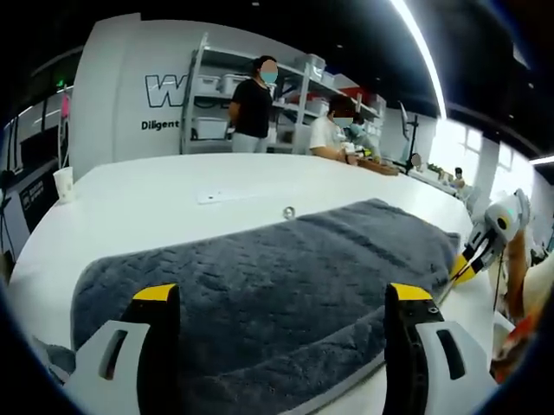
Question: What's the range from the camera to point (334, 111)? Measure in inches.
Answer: approximately 57.6 in

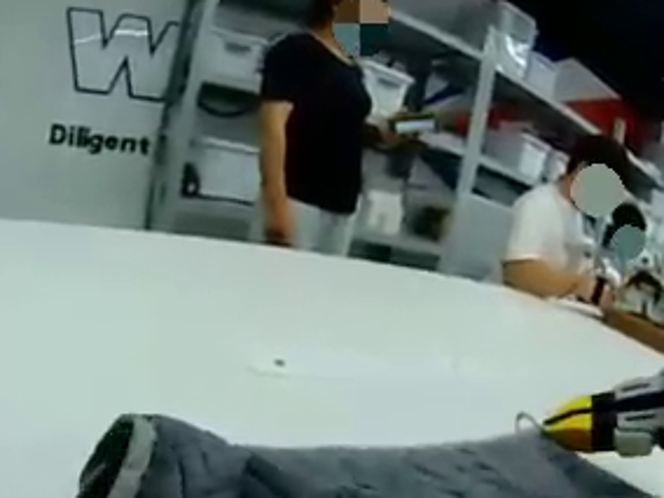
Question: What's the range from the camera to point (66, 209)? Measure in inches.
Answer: approximately 90.1 in

